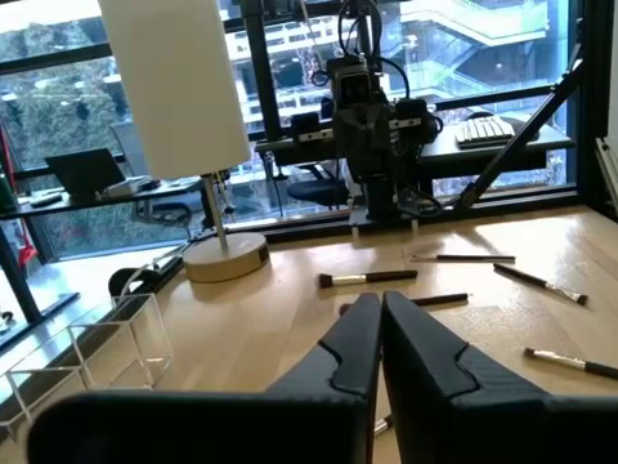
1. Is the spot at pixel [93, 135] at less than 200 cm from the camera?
No.
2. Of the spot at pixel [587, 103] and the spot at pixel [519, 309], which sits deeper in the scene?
The spot at pixel [587, 103].
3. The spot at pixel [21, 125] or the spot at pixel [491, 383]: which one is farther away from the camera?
The spot at pixel [21, 125].
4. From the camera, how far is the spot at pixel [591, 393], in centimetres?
About 30.1 cm.
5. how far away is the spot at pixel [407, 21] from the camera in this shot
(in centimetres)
About 277.6 cm.
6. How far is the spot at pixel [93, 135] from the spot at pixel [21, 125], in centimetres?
About 54.5 cm.
